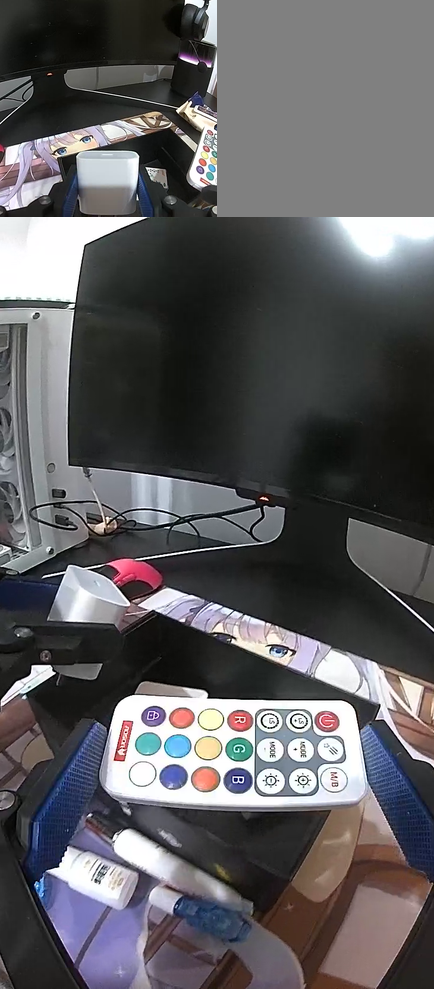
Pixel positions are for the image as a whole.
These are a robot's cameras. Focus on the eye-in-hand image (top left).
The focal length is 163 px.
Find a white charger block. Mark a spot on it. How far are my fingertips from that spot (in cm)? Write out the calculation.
Where the fingertips would meet: pixel (107, 169), depth: about 13.1 cm
White charger block: pixel (107, 173), depth: about 10.0 cm
Forward = object depth - fingertip depth = 10.0 - 13.1 = -3.1 cm
Right of the fingertips: about 0.0 cm
Down from the fingertips: about -0.5 cm
Distance = sqrt(forward^2 + right^2 + down^2) = sqrt((-3.1)^2 + 0.0^2 + (-0.5)^2) = 3.1 cm
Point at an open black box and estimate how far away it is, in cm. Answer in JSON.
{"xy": [172, 157], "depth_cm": 24.6}
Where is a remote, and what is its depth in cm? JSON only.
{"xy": [212, 157], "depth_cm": 12.8}
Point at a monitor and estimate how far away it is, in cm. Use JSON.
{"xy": [45, 16], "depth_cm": 19.9}
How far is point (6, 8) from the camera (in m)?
0.16
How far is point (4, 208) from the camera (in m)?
0.07
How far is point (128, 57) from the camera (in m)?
0.31
